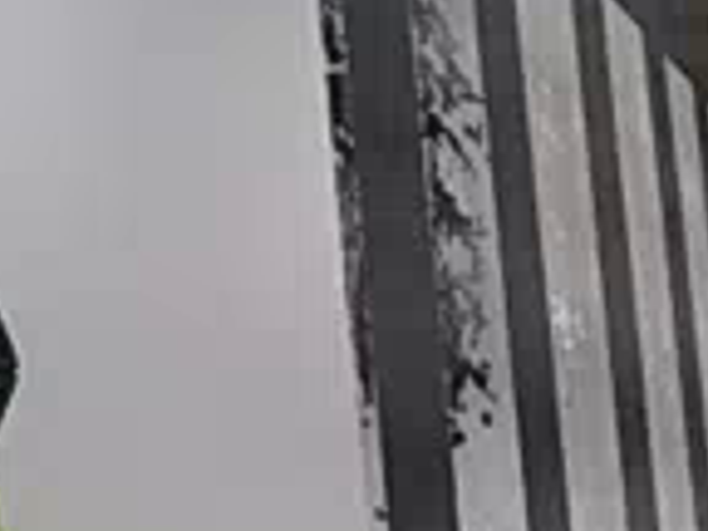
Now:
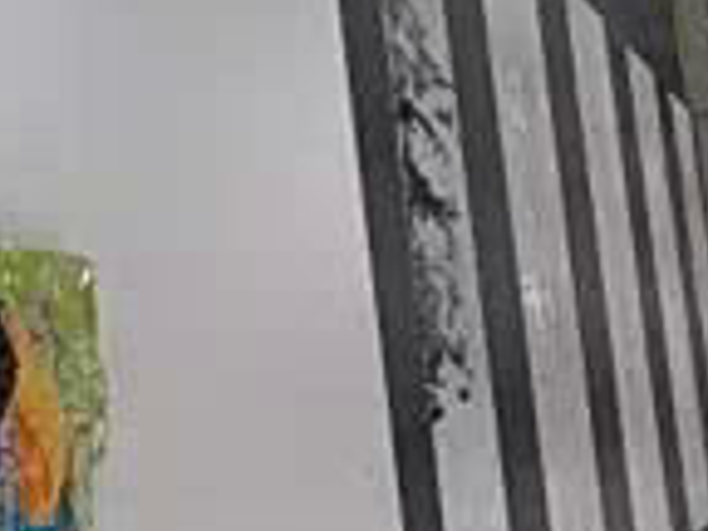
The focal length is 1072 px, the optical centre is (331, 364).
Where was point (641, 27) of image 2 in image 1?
[681, 38]
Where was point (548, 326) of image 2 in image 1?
[576, 347]
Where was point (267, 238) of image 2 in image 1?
[224, 329]
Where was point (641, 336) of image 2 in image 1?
[673, 355]
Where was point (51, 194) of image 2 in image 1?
out of view
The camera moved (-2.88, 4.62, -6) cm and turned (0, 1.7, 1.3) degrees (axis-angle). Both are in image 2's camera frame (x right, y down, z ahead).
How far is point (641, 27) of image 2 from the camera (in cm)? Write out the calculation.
In image 1: (681, 38)
Lens distortion: small
Without the rotation = (681, 38) rotated by (0, -1.7, -1.3) degrees = (639, 34)
Disparity in y = 34 − 27 = 7 px, too small to triangulate
Depth ≈ 520.9 cm
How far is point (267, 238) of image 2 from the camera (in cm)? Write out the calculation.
In image 1: (224, 329)
Lens distortion: small
Without the rotation = (224, 329) rotated by (0, -1.7, -1.3) degrees = (191, 332)
Disparity in y = 332 − 238 = 94 px
Pixels from centre = 332 − 364 = -32 px
Depth = (focal length × move down − pixels from centre × move ahead) ÷ disparity = (1072 × 4.62 − (-32) × (-6)) ÷ 94 = (4952.64 − 192) ÷ 94 = 4760.64 ÷ 94 = 50.6 cm
